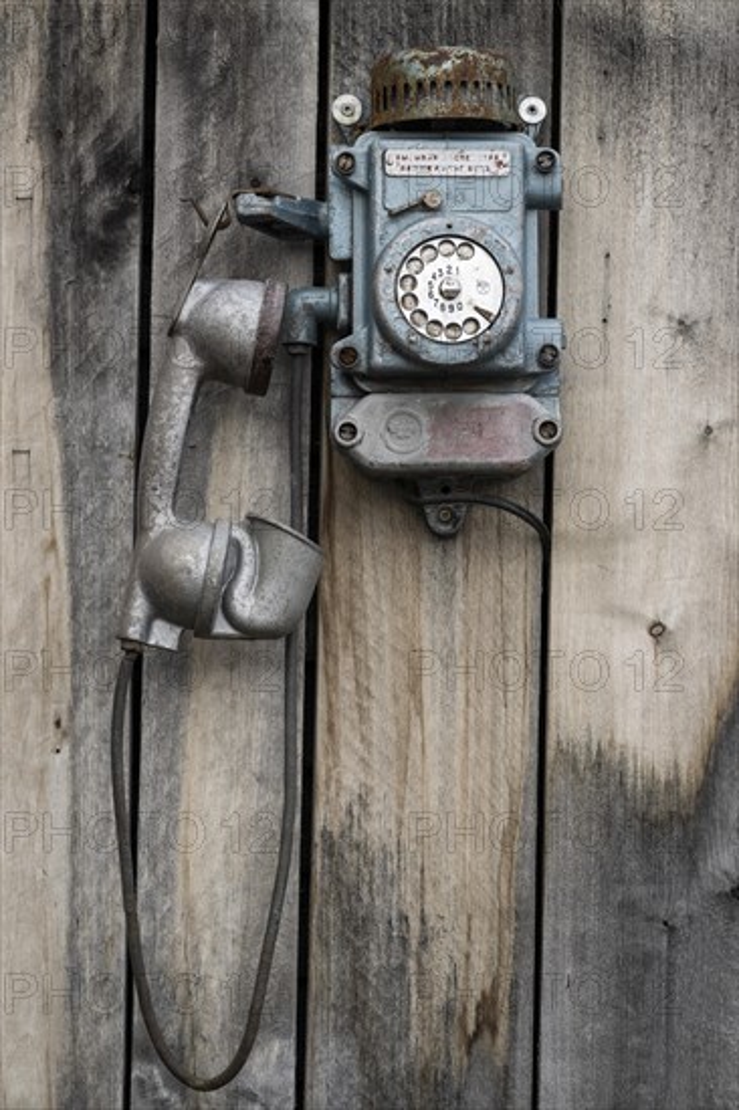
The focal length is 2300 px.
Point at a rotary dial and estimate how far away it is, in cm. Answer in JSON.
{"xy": [449, 289], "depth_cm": 148.5}
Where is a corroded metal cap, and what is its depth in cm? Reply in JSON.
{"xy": [443, 87], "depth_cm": 148.6}
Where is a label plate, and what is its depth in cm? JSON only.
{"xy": [447, 162], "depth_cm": 149.8}
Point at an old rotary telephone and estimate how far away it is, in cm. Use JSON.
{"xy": [386, 378], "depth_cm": 152.1}
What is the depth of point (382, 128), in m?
1.528
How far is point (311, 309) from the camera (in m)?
1.537
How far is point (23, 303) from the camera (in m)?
1.593
